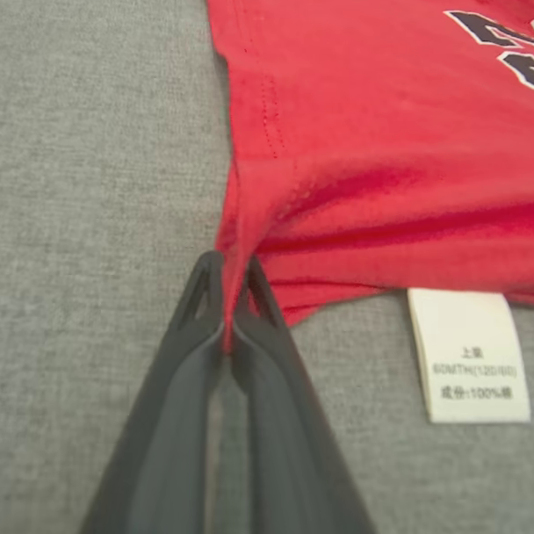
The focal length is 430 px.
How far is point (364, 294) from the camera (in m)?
0.112
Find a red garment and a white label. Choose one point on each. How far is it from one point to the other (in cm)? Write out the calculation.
Red garment: at (500, 140), depth ~ 15.3 cm
White label: at (472, 373), depth ~ 10.1 cm
Offset across the image ~ 8.0 cm
Depth offset = 15.3 - 10.1 = 5.2 cm
Distance = sqrt(offset across the image**2 + depth offset**2) = sqrt(8.0**2 + 5.2**2) = 9.5 cm
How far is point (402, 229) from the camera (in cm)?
12.0
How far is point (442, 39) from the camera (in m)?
0.209
